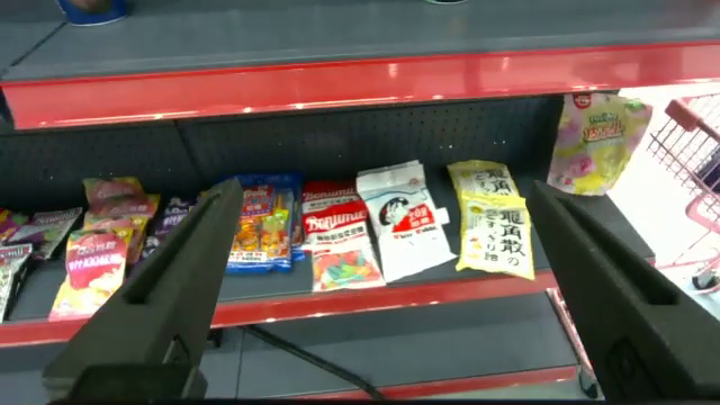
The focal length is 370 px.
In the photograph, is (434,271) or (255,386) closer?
(434,271)

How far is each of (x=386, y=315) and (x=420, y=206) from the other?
44.0cm

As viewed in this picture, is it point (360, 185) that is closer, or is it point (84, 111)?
point (84, 111)

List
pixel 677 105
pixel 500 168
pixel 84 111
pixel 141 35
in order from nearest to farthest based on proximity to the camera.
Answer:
pixel 84 111 → pixel 141 35 → pixel 677 105 → pixel 500 168

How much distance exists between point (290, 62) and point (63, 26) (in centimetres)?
28.8

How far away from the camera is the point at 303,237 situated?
2.278 ft

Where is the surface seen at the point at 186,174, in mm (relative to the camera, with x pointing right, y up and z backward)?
(-368, 77, -783)

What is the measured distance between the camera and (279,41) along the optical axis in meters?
0.36

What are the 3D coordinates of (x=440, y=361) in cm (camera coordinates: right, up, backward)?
(21.1, -38.9, -95.3)

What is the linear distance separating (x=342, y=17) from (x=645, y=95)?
65.1 centimetres

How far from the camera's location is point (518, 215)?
71.7 centimetres

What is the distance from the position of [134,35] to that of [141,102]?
0.11 m

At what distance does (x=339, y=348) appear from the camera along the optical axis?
0.97 metres

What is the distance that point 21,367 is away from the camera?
0.92 m

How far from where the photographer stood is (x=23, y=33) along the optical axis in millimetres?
397

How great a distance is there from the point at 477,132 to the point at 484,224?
21.6 cm

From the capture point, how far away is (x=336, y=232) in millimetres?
670

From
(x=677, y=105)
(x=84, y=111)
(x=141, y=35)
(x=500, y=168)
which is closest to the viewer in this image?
(x=84, y=111)

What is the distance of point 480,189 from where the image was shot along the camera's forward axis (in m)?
0.77

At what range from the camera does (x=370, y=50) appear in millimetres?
342

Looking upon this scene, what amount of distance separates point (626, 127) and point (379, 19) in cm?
60.0

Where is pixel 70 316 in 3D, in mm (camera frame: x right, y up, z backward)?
(-483, -176, -615)

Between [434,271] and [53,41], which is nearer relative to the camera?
[53,41]
